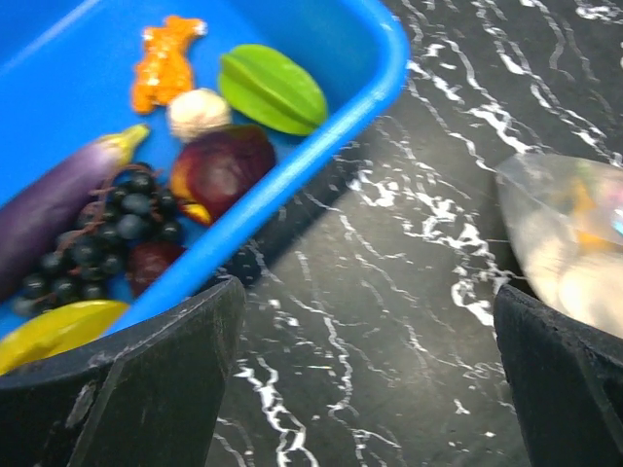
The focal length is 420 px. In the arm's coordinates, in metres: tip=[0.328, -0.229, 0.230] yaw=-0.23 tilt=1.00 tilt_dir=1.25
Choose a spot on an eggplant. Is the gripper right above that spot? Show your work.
Eggplant: at (14, 237)
Going straight down, the gripper lands at: (339, 288)
Offset right in the picture ≈ -0.235 m
Offset up in the picture ≈ 0.036 m
Picture right, in the arm's axes = (cos(yaw), sin(yaw)) = (cos(-0.23), sin(-0.23)) = (0.974, -0.228)
Picture up, in the arm's axes = (-sin(yaw), cos(yaw)) = (0.228, 0.974)
Move = offset right × picture right + offset up × picture up = -0.235 × (0.974, -0.228) + 0.036 × (0.228, 0.974) = (-0.221, 0.089) m
Goal = tip + move = (0.328, -0.229) + (-0.221, 0.089) = (0.107, -0.140) m
Length of the move = √((-0.221)² + 0.089²) = 0.238 m
Lined up (within 0.02 m)? 0.238 ≥ 0.02, so no
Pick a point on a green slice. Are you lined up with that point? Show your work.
Green slice: at (269, 88)
Going straight down, the gripper lands at: (339, 288)
Offset right in the picture ≈ -0.057 m
Offset up in the picture ≈ 0.153 m
Picture right, in the arm's axes = (cos(yaw), sin(yaw)) = (cos(-0.23), sin(-0.23)) = (0.974, -0.228)
Picture up, in the arm's axes = (-sin(yaw), cos(yaw)) = (0.228, 0.974)
Move = offset right × picture right + offset up × picture up = -0.057 × (0.974, -0.228) + 0.153 × (0.228, 0.974) = (-0.021, 0.162) m
Goal = tip + move = (0.328, -0.229) + (-0.021, 0.162) = (0.307, -0.067) m
Length of the move = √((-0.021)² + 0.162²) = 0.163 m
Lined up (within 0.02 m)? 0.163 ≥ 0.02, so no
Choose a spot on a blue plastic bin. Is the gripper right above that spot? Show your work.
Blue plastic bin: at (56, 48)
Going straight down, the gripper lands at: (339, 288)
Offset right in the picture ≈ -0.244 m
Offset up in the picture ≈ 0.206 m
Picture right, in the arm's axes = (cos(yaw), sin(yaw)) = (cos(-0.23), sin(-0.23)) = (0.974, -0.228)
Picture up, in the arm's axes = (-sin(yaw), cos(yaw)) = (0.228, 0.974)
Move = offset right × picture right + offset up × picture up = -0.244 × (0.974, -0.228) + 0.206 × (0.228, 0.974) = (-0.191, 0.256) m
Goal = tip + move = (0.328, -0.229) + (-0.191, 0.256) = (0.137, 0.027) m
Length of the move = √((-0.191)² + 0.256²) = 0.319 m
Lined up (within 0.02 m)? 0.319 ≥ 0.02, so no
